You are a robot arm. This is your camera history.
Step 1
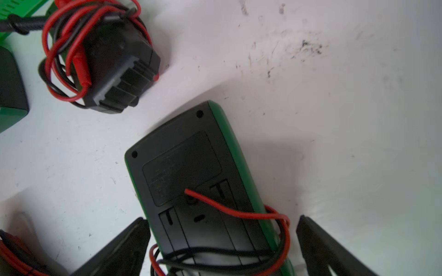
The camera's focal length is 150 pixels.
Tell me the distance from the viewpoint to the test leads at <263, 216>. The test leads at <263, 216> has a depth from the camera of 9.9 cm.
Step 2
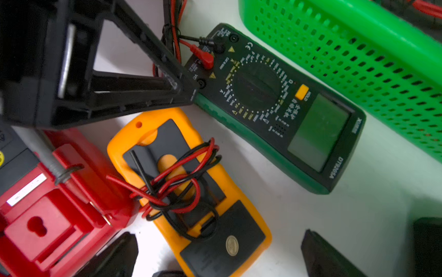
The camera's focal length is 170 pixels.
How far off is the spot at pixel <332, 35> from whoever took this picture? From the lens, the spot at pixel <332, 35> is about 13.8 cm away.
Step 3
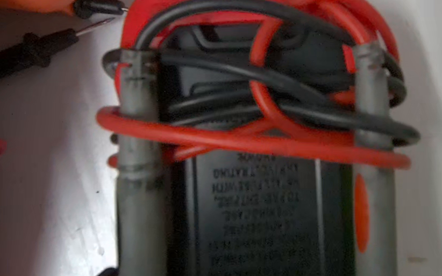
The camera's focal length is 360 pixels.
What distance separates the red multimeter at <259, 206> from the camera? The red multimeter at <259, 206> has a depth from the camera of 9.7 cm.
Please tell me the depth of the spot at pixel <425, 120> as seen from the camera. The estimated depth of the spot at pixel <425, 120> from the camera is 13.7 cm.
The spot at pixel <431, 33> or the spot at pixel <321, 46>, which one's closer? The spot at pixel <321, 46> and the spot at pixel <431, 33> differ in depth, and the closer of them is the spot at pixel <321, 46>.
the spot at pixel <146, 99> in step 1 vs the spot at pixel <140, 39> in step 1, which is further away Of the spot at pixel <146, 99> in step 1 and the spot at pixel <140, 39> in step 1, the more remote from the camera is the spot at pixel <146, 99> in step 1.
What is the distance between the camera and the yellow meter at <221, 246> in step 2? Along the camera's viewing axis, the yellow meter at <221, 246> in step 2 is 12.4 cm out.
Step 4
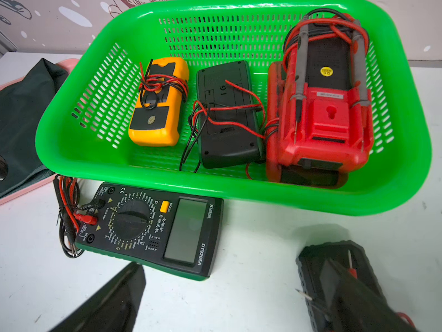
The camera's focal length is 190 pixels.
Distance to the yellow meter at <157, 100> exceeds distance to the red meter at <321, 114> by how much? The extra depth of the yellow meter at <157, 100> over the red meter at <321, 114> is 11.1 cm.
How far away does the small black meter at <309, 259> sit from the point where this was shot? Relative to the camera, the small black meter at <309, 259> sits at a depth of 17.9 cm.
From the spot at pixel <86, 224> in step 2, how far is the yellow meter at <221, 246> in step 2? The segment joining the spot at pixel <86, 224> in step 2 and the yellow meter at <221, 246> in step 2 has a length of 9.4 cm.
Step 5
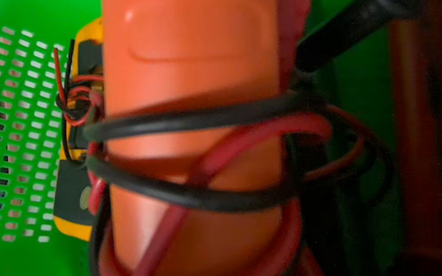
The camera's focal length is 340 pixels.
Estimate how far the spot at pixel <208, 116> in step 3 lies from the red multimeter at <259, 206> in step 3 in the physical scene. Going straight from the red multimeter at <259, 206> in step 3 to the spot at pixel <208, 116> in step 3 covers 2.5 cm.
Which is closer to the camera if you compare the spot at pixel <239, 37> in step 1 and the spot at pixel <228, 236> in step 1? Of the spot at pixel <239, 37> in step 1 and the spot at pixel <228, 236> in step 1, the camera is closer to the spot at pixel <228, 236> in step 1.
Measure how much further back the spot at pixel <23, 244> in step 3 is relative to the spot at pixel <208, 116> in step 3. Compared with the spot at pixel <208, 116> in step 3, the spot at pixel <23, 244> in step 3 is farther from the lens by 6.4 cm.
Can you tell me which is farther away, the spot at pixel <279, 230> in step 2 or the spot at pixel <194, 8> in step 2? Out of the spot at pixel <279, 230> in step 2 and the spot at pixel <194, 8> in step 2, the one further from the camera is the spot at pixel <194, 8> in step 2.
